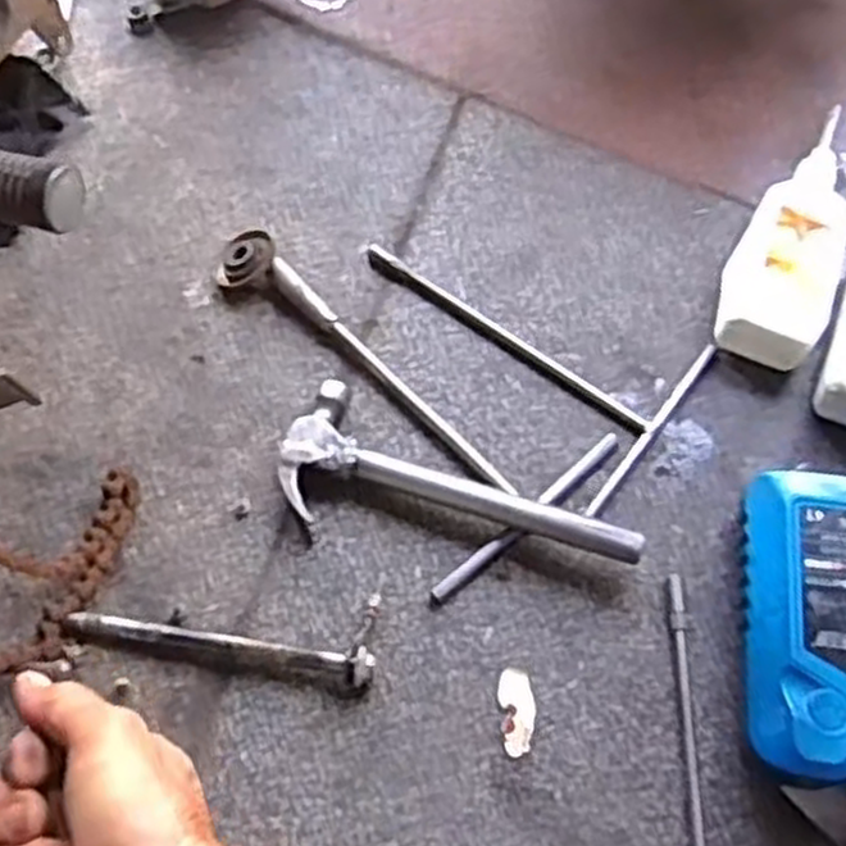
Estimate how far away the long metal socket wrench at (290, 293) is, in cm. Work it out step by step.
Edges: (248, 230), (504, 492)
Physical size across the view ≈ 30.1 cm
Size in the image = √((504 - 248)² + (492 - 230)²) = 366 px
Focal length ≈ 1020 px
Depth = focal length × physical size / size in the image = 1020 × 30.1 / 366 = 83.9 cm
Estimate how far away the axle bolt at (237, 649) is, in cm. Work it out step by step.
Edges: (66, 635), (374, 675)
Physical size across the view ≈ 22.5 cm
Size in the image = √((374 - 66)² + (675 - 635)²) = 311 px
Depth = focal length × physical size / size in the image = 1020 × 22.5 / 311 = 73.8 cm
